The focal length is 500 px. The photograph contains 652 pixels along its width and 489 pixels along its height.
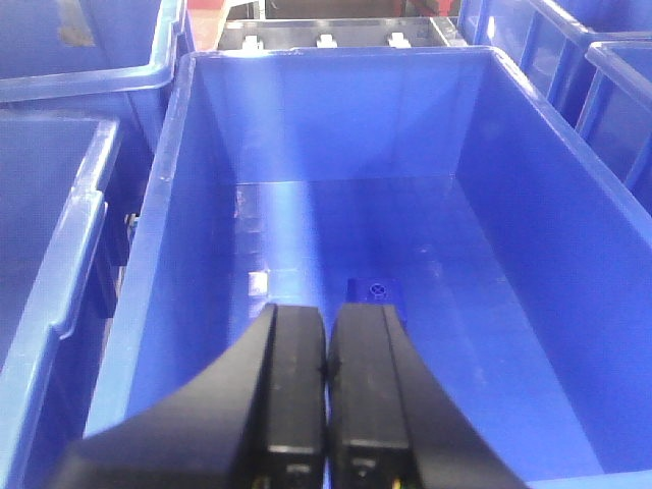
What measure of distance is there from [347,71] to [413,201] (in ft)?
0.580

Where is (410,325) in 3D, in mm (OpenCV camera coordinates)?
(91, 99, 481)

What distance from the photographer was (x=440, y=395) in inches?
3.30

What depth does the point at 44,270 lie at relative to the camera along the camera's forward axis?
0.305 meters

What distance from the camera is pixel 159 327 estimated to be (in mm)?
302

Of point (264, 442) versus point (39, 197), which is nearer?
point (264, 442)

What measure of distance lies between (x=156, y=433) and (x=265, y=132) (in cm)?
54.5

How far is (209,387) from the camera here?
8.1cm

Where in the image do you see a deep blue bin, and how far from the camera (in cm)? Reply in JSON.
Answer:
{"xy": [164, 265], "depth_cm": 32.4}

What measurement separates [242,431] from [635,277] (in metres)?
0.365

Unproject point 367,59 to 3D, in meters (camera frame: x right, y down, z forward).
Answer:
(0.057, -0.177, 0.553)

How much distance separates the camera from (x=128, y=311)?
0.278m

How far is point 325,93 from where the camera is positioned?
57.0 centimetres

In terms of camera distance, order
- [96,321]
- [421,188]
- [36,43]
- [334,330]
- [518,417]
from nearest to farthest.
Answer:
[334,330] → [96,321] → [518,417] → [421,188] → [36,43]

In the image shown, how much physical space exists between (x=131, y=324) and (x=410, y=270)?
332 mm

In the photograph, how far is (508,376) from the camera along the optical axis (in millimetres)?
442

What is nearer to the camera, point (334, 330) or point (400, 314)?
point (334, 330)

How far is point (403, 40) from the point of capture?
1015 mm
